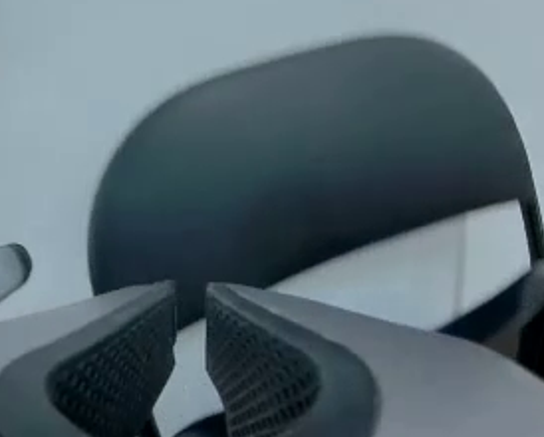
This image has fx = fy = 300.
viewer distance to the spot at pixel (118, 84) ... 0.218 metres
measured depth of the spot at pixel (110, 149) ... 0.235 metres
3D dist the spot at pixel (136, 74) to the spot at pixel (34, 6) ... 0.121 metres
